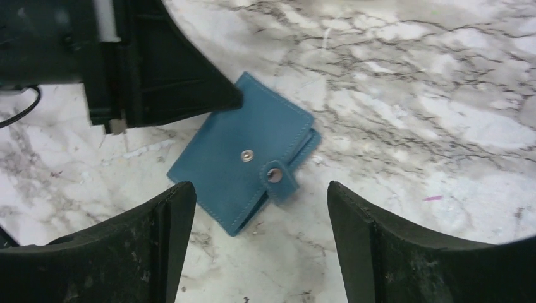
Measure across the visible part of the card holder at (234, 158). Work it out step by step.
Physical span ≈ 10.4 cm
Edge pixels: (205, 211), (292, 103)
Span in pixels = √((292 − 205)² + (211 − 103)²) = 139 px
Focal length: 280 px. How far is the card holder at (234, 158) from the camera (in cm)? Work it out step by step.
Depth = focal length × physical span ÷ span in pixels = 280 × 10.4 ÷ 139 = 20.9 cm
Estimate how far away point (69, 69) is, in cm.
13.4
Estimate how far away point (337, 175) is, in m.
0.204
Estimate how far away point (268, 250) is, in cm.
20.9
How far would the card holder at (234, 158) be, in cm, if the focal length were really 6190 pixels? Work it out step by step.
Depth = focal length × physical span ÷ span in pixels = 6190 × 10.4 ÷ 139 = 463.1 cm
